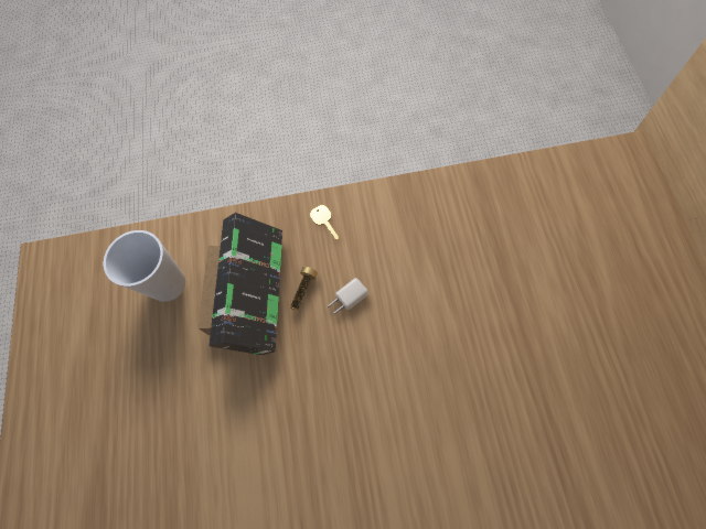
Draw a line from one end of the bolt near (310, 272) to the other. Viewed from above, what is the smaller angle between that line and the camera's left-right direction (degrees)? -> 70
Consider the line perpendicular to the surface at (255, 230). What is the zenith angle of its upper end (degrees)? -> 49
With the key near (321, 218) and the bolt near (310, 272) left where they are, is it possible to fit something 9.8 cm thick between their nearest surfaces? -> nope
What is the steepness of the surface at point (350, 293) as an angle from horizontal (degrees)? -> 0
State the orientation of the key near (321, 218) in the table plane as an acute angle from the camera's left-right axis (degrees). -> 58
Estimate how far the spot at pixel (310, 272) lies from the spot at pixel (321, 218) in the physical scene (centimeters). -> 9.3
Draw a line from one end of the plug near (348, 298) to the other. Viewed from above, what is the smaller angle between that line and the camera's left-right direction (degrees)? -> 38
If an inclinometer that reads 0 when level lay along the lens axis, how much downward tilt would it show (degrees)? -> 68
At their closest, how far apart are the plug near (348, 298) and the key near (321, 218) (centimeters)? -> 6.8
